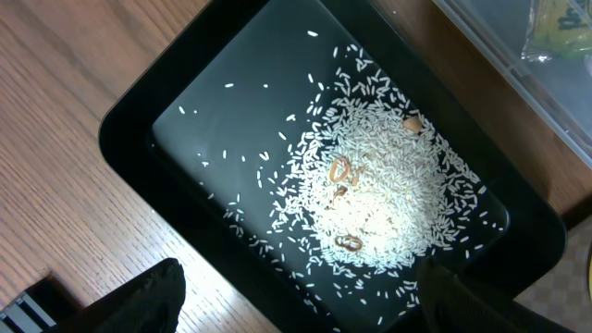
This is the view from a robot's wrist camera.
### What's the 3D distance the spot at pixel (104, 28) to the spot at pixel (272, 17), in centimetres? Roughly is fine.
~13 cm

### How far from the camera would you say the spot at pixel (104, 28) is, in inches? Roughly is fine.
~9 in

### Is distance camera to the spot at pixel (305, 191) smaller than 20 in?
yes

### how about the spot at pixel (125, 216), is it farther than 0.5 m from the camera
no

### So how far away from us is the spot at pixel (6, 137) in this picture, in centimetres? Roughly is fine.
~23 cm

